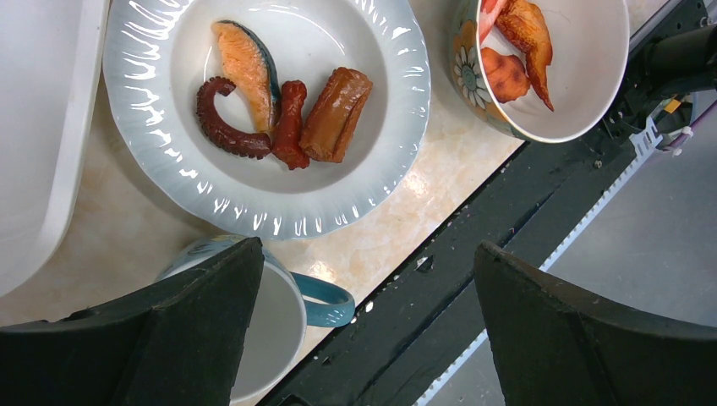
In this picture, how far from the camera is point (445, 266) (cm)? 35.0
In this picture, how far from the camera is the blue handle seen at (325, 299) (cm)? 24.0
In this picture, how far from the camera is the white ribbed-rim plate seen at (254, 207) (cm)? 24.6
